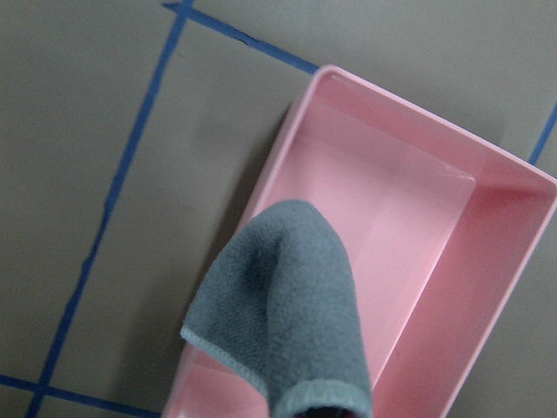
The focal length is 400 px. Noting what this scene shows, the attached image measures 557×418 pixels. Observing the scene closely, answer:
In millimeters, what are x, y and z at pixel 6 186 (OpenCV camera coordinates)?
(-251, -19, 369)

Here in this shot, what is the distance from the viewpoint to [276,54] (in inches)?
15.20

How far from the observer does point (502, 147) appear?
445 millimetres

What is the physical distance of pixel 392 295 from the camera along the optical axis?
0.453m

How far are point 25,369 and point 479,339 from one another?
44.1 cm

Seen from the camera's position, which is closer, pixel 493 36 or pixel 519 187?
pixel 519 187

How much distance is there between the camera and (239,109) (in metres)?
0.389

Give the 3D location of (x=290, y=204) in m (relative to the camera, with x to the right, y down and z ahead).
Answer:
(0.005, -0.002, 0.202)

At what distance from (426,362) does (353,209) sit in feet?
0.573

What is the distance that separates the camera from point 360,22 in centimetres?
39.4

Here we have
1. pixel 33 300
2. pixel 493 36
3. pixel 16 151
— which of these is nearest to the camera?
pixel 16 151

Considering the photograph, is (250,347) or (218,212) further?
(218,212)

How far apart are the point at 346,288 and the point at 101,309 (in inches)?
12.75

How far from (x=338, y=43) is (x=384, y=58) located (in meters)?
0.049

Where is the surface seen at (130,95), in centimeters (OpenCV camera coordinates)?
(-13.7, -10.4, 37.2)

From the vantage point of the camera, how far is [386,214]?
434mm

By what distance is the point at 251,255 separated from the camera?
18.7 centimetres

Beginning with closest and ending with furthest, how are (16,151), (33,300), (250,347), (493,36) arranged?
(250,347), (16,151), (33,300), (493,36)

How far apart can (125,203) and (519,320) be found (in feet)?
1.559

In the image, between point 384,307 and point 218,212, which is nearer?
point 218,212

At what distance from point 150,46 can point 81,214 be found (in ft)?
0.558

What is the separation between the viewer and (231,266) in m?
0.192

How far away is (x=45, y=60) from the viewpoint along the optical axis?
0.355m
